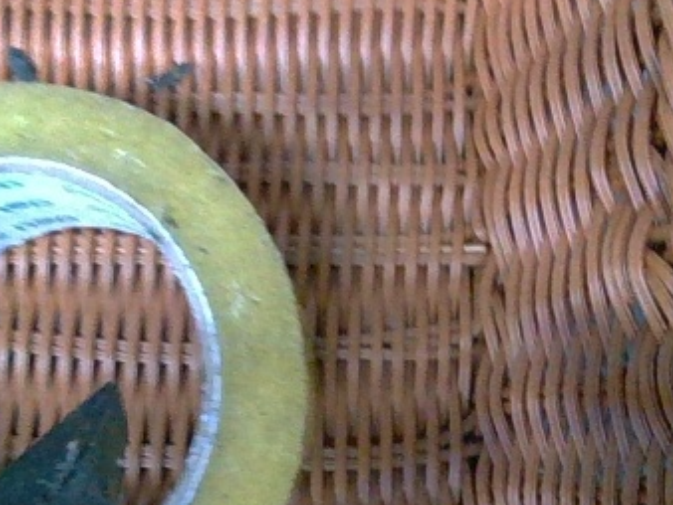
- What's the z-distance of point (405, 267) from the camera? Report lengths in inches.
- 7.4 inches
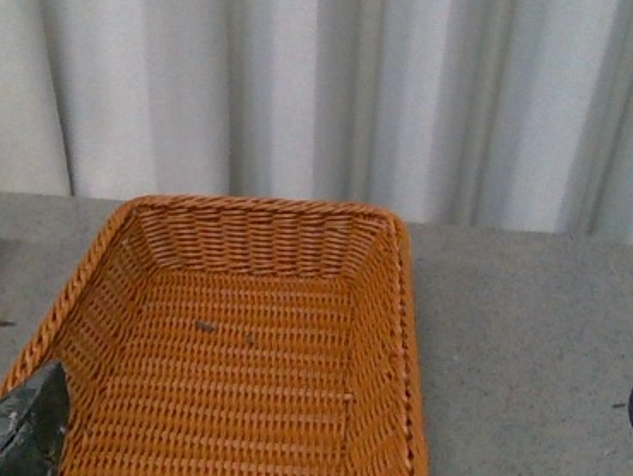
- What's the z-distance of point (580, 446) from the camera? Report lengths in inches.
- 18.1 inches
